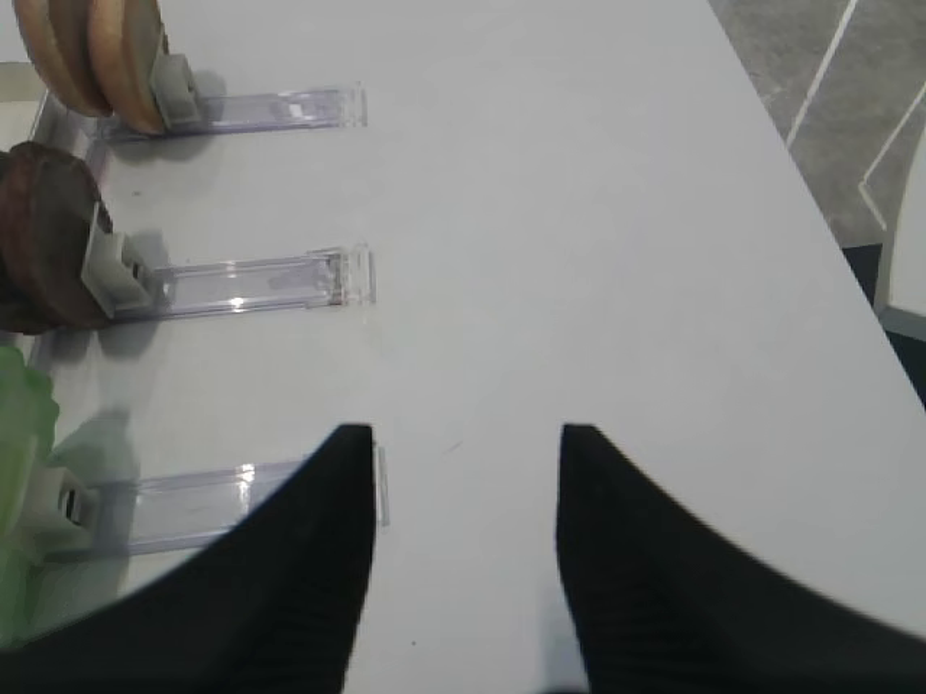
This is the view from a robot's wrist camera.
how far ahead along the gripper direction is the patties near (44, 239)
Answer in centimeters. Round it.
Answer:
21
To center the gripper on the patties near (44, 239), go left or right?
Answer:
left
